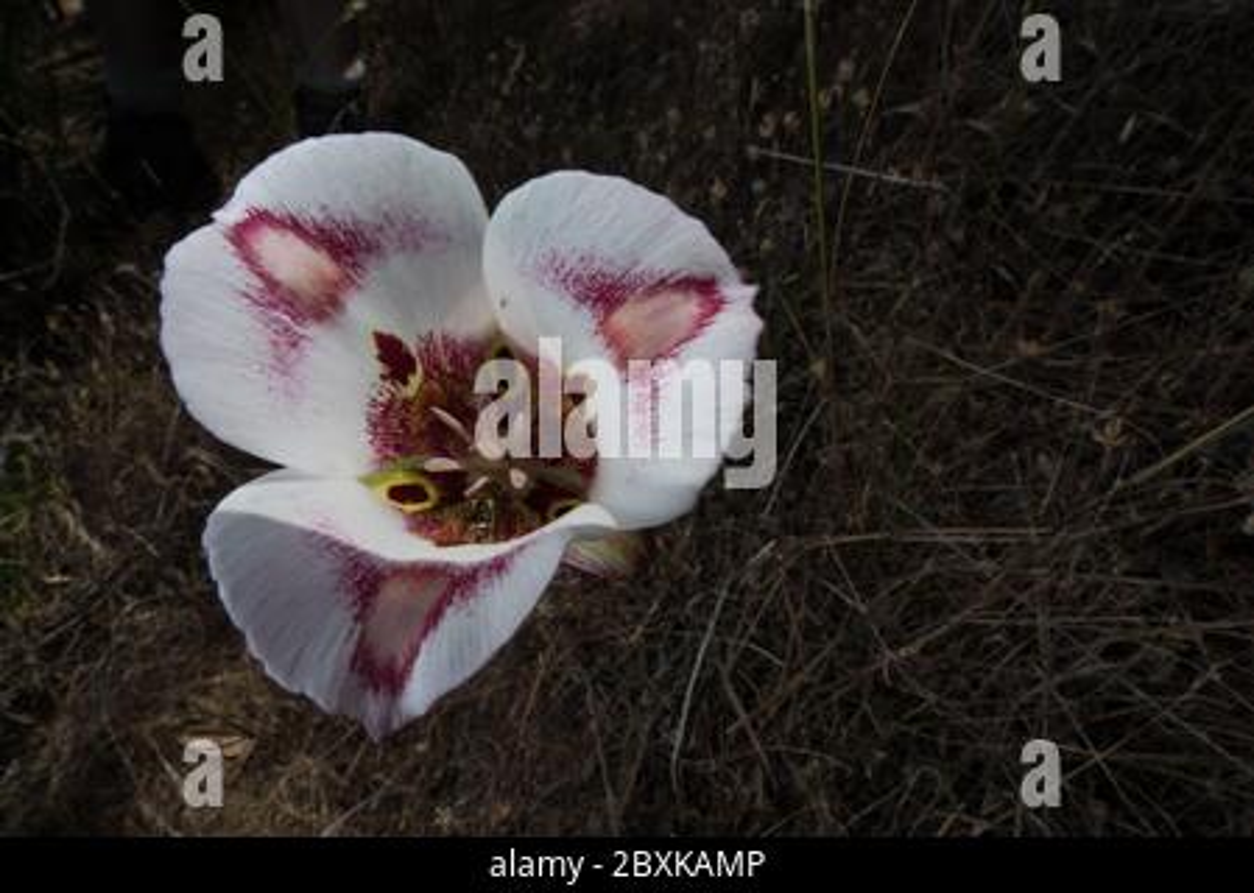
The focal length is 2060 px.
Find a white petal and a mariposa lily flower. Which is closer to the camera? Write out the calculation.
White petal: at (370, 595), depth: about 21.7 cm
Mariposa lily flower: at (392, 403), depth: about 24.5 cm
Compare the depths: 21.7 < 24.5
Closer to the camera: white petal
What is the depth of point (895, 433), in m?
0.303
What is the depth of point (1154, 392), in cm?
30.0
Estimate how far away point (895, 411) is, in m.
0.308
